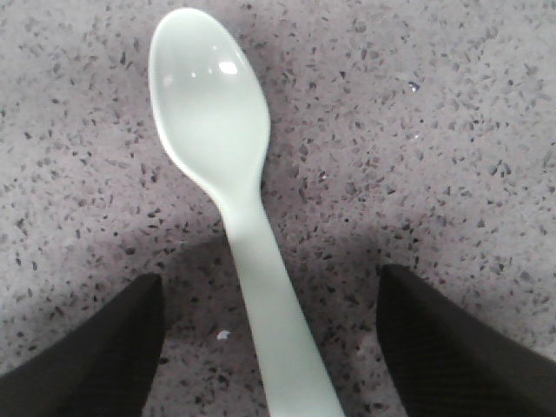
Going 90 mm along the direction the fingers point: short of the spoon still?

No.

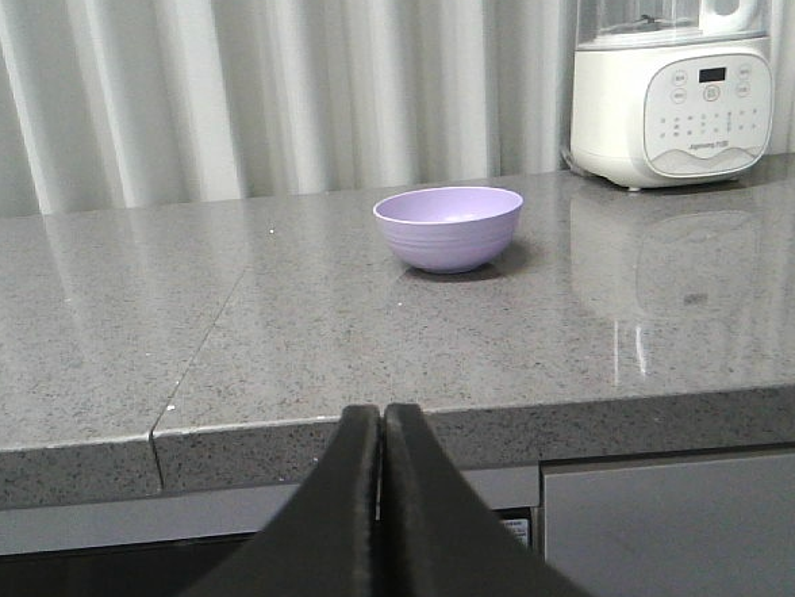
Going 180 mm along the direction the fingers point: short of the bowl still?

Yes.

